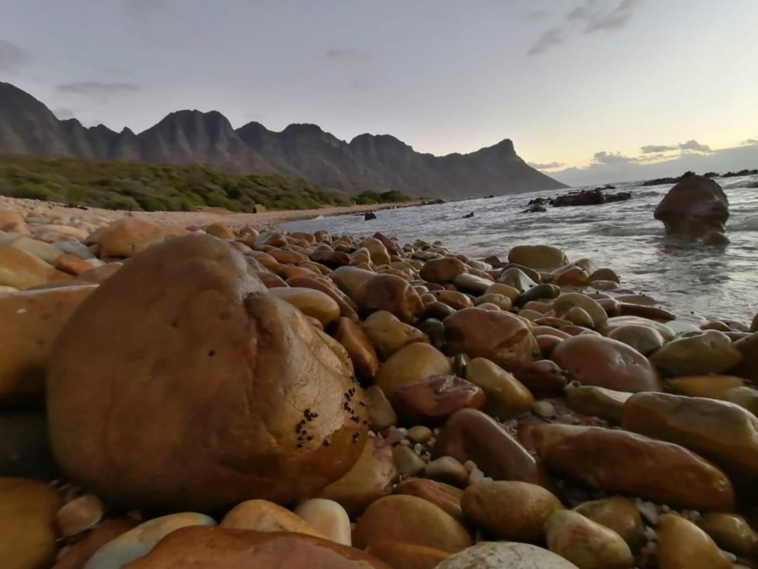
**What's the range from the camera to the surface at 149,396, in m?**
0.530 m

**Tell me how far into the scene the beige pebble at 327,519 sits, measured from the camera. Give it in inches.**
21.8 in

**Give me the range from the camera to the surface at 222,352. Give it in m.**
0.552 m

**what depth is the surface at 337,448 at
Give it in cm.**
61.1 cm

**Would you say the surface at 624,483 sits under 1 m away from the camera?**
yes

